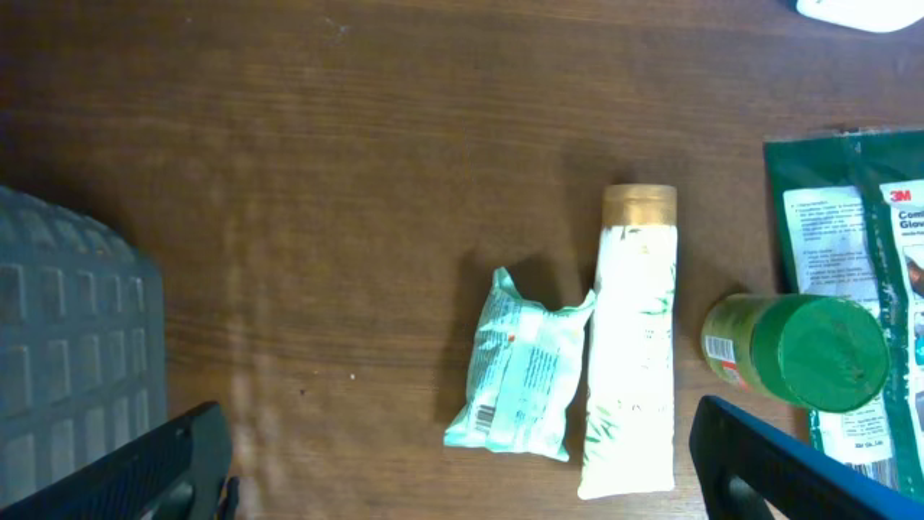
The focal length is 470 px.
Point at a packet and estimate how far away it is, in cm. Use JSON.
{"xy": [524, 369], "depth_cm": 30.9}
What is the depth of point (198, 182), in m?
0.339
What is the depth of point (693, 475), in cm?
34.0
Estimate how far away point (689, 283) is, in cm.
34.9
